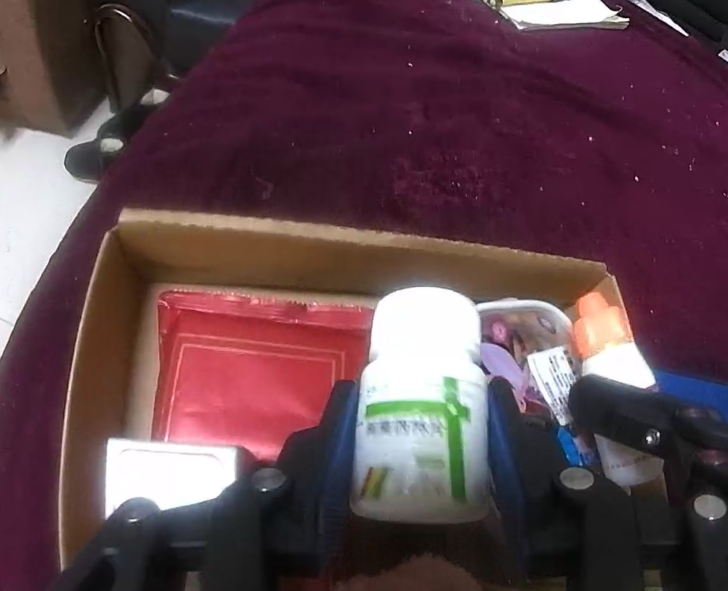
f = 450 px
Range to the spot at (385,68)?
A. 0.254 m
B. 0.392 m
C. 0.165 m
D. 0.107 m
A.
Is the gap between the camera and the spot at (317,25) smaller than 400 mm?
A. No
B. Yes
B.
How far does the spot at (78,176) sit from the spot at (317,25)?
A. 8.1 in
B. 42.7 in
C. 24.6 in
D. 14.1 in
B.
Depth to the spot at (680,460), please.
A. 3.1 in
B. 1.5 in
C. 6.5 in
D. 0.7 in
A.
